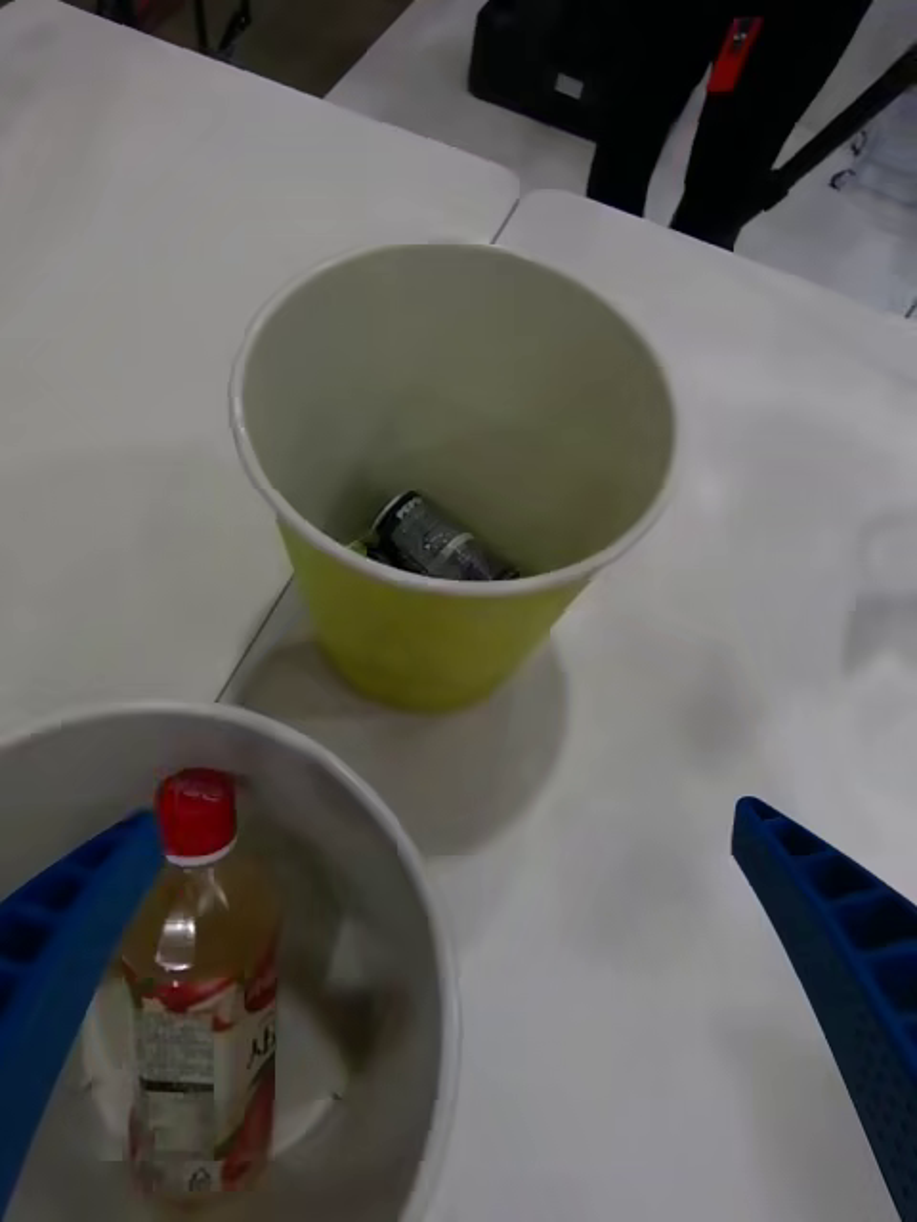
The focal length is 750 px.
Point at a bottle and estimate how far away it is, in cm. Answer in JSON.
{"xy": [199, 969], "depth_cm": 29.7}
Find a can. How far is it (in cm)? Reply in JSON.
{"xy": [411, 531], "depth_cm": 49.9}
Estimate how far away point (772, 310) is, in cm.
72.8
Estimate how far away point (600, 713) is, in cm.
52.4
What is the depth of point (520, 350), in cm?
42.6
